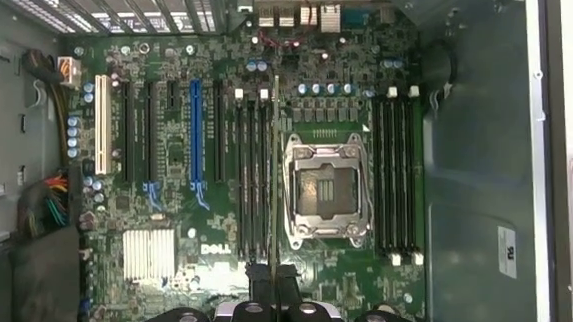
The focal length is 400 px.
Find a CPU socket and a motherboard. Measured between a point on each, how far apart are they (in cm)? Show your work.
CPU socket: at (327, 201), depth ≈ 35.5 cm
Motherboard: at (240, 148), depth ≈ 35.6 cm
Gap in the image plane ≈ 9.2 cm
Depth gap = 35.6 - 35.5 = 0.1 cm
Straight-line distance = sqrt(gap in the image plane^2 + depth gap^2) = sqrt(9.2^2 + 0.1^2) = 9.2 cm
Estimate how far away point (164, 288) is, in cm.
35.0
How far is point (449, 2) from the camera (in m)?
0.267
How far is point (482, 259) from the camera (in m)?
0.275
